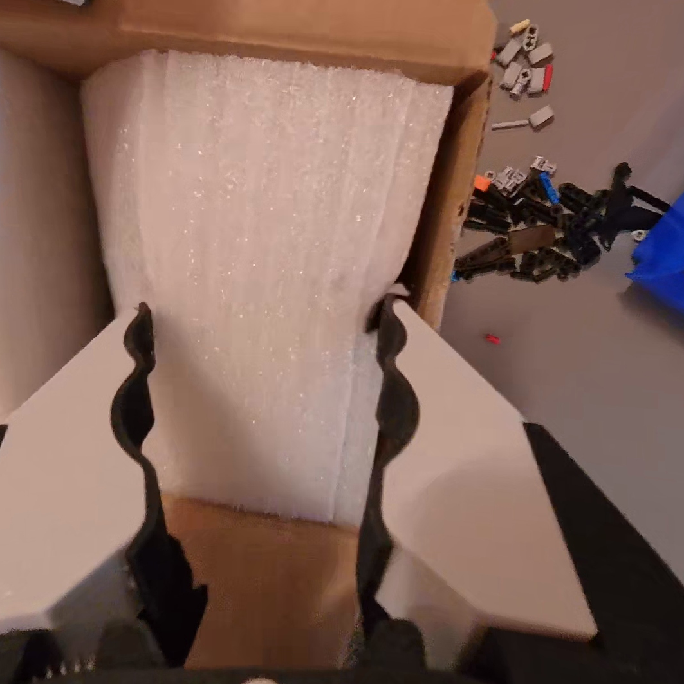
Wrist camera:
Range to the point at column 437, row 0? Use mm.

Roughly 117 mm from the viewpoint.

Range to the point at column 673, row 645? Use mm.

Roughly 65 mm from the viewpoint.

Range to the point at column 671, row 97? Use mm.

Roughly 393 mm from the viewpoint.

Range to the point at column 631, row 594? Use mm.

Roughly 70 mm from the viewpoint.

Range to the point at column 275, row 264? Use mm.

Roughly 135 mm from the viewpoint.

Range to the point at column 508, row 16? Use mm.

Roughly 376 mm from the viewpoint.

